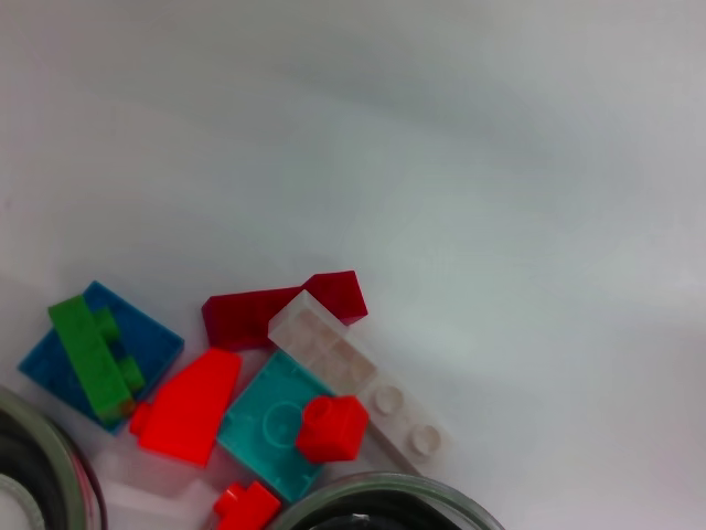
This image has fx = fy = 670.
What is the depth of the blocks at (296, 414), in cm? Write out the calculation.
True size: about 3.1 cm
Endpoints: (251, 470), (323, 383)
Size in the image = sqrt((323 - 251)^2 + (470 - 383)^2) = 113 px
Depth = focal length * true size / size in the image = 670 * 3.1 / 113 = 18.4 cm
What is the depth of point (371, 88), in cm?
25.0
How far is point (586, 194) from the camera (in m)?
0.253
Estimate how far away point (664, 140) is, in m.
0.271
